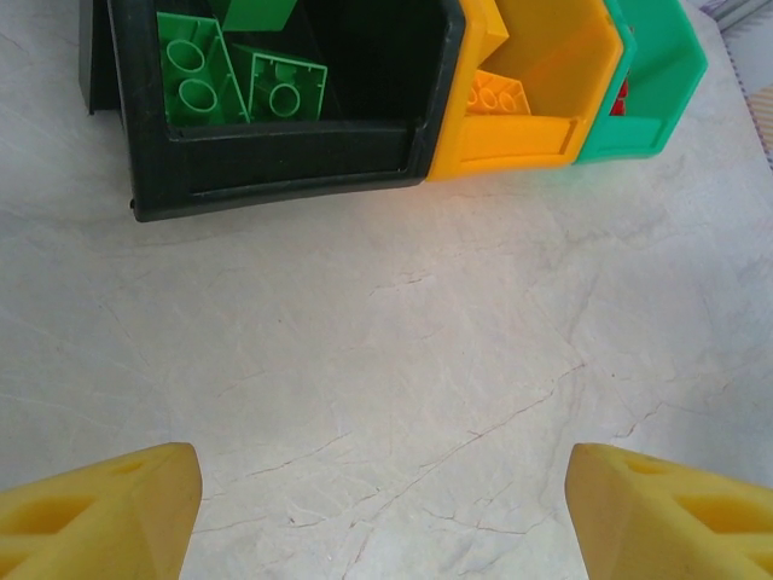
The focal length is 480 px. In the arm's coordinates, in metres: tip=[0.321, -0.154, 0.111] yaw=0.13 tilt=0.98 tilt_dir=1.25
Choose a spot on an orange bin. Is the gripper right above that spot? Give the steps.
Orange bin: at (559, 47)
Going straight down, the gripper lands at: (239, 477)
Offset right in the image: about 0.136 m
Offset up in the image: about 0.224 m
Image right, in the arm's axes = (cos(yaw), sin(yaw)) = (cos(0.13), sin(0.13)) = (0.992, 0.130)
Image up, in the arm's axes = (-sin(yaw), cos(yaw)) = (-0.130, 0.992)
Move = offset right * image right + offset up * image up = 0.136 * (0.992, 0.130) + 0.224 * (-0.130, 0.992) = (0.106, 0.240) m
New position = tip + move = (0.321, -0.154) + (0.106, 0.240) = (0.427, 0.086) m
Length of the move = sqrt(0.106^2 + 0.240^2) = 0.262 m
Lined up (within 0.02 m)? 0.262 >= 0.02, so no
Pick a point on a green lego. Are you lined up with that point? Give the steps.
Green lego: at (283, 87)
Going straight down, the gripper lands at: (239, 477)
Offset right in the image: about -0.009 m (as if seen from straight overhead; perspective puts the point's pixel right of the landing spot)
Offset up in the image: about 0.145 m
Image right, in the arm's axes = (cos(yaw), sin(yaw)) = (cos(0.13), sin(0.13)) = (0.992, 0.130)
Image up, in the arm's axes = (-sin(yaw), cos(yaw)) = (-0.130, 0.992)
Move = offset right * image right + offset up * image up = -0.009 * (0.992, 0.130) + 0.145 * (-0.130, 0.992) = (-0.028, 0.143) m
New position = tip + move = (0.321, -0.154) + (-0.028, 0.143) = (0.293, -0.011) m
Length of the move = sqrt((-0.028)^2 + 0.143^2) = 0.146 m
Lined up (within 0.02 m)? 0.146 >= 0.02, so no
